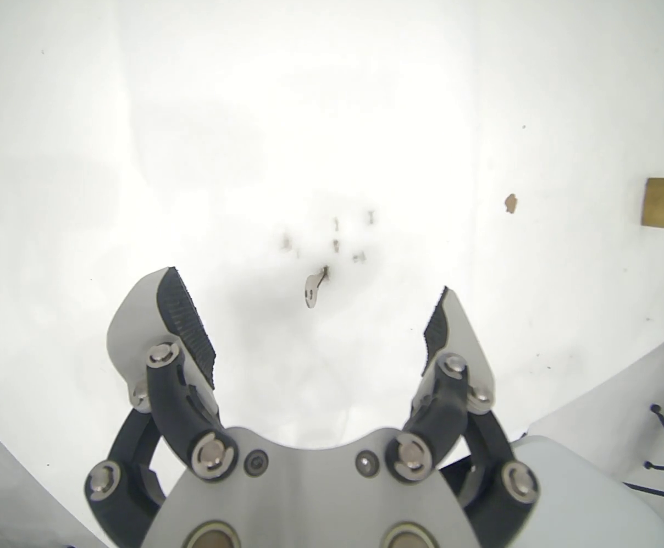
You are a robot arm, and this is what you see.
Q1. Please identify which of the spot at (x=345, y=363) and the spot at (x=144, y=68) is nearest the camera. Format: JSON
A1. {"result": "spot at (x=144, y=68)"}

Q2. Please identify which of the spot at (x=208, y=273) and the small brown fleck near (x=511, y=203) is nearest the camera. Format: JSON
A2. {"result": "spot at (x=208, y=273)"}

Q3. Please identify which of the spot at (x=563, y=415) and the spot at (x=256, y=225) is nearest the camera. Format: JSON
A3. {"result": "spot at (x=256, y=225)"}

Q4. What distance separates the small silver metal key near (x=313, y=289) from the camera? (Unit: cm) Format: JSON
A4. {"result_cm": 17.2}

Q5. Please report the distance between the lens and the spot at (x=351, y=367). (Unit: cm) Format: JSON
A5. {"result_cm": 19.6}

Q6. How far off is the spot at (x=337, y=363) from whoever took this picture? (Unit: cm) Format: JSON
A6. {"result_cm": 19.1}

